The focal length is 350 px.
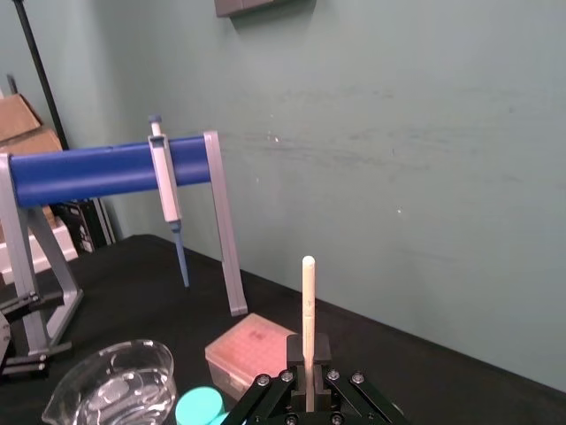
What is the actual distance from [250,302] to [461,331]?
0.465 m

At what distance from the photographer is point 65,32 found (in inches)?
54.22

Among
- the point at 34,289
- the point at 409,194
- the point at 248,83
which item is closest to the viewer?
the point at 34,289

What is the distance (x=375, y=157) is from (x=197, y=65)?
57.4 centimetres

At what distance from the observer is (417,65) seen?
2.004 ft

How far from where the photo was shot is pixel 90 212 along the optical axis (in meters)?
1.586

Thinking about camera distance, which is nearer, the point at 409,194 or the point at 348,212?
the point at 409,194

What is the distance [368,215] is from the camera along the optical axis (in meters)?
0.780

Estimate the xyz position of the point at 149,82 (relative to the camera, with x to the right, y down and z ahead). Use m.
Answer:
(-0.446, -0.442, 1.130)

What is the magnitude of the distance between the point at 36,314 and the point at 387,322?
0.709m

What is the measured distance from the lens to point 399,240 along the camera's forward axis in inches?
29.59

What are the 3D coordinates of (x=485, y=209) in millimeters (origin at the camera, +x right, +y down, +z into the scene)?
(358, -16, 620)

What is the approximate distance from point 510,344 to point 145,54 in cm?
124.0

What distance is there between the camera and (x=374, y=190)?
749 mm

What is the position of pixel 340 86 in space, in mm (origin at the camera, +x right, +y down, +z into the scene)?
(110, -271, 715)

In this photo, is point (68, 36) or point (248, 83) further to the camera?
point (68, 36)

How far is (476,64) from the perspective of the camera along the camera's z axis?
557 millimetres

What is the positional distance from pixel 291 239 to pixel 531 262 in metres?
0.550

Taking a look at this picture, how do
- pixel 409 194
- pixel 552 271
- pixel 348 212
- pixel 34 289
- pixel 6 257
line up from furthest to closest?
pixel 6 257 > pixel 348 212 > pixel 409 194 > pixel 552 271 > pixel 34 289

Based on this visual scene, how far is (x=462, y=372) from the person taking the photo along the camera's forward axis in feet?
1.349

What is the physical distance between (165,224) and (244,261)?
46.6 centimetres

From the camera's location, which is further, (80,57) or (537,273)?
(80,57)

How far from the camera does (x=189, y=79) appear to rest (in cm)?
100.1
